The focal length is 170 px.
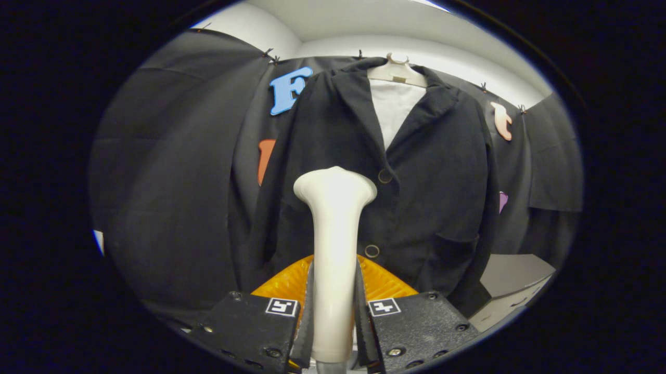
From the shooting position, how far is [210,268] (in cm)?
62.9

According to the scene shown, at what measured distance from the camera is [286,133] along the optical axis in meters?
0.282

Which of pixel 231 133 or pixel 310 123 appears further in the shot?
pixel 231 133

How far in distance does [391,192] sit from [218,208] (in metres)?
0.809

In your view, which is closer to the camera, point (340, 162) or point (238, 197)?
point (340, 162)

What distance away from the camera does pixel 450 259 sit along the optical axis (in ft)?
0.618

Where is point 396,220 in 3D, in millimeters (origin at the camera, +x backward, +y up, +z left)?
(-217, -48, -81)

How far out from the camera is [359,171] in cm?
23.7

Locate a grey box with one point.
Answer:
(515, 275)

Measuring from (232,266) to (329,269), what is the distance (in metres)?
1.010

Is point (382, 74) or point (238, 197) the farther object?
point (238, 197)

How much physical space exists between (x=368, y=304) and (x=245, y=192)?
83.1 centimetres

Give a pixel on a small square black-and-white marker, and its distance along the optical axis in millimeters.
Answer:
(282, 306), 58 millimeters

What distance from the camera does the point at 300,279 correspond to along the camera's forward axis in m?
0.097

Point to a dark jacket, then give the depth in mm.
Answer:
[432, 176], 212 mm

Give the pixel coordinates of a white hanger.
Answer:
(398, 72)

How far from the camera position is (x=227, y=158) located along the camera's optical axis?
66.9 centimetres

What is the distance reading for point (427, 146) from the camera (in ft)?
0.713

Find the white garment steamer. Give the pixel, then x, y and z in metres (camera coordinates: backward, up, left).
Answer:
(334,249), at (-0.119, -0.051, 0.003)

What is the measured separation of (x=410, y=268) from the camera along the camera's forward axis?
0.666 ft

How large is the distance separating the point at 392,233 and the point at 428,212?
62 millimetres

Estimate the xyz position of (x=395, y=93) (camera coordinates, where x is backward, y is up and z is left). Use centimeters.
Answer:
(-24.5, 20.4, -10.6)
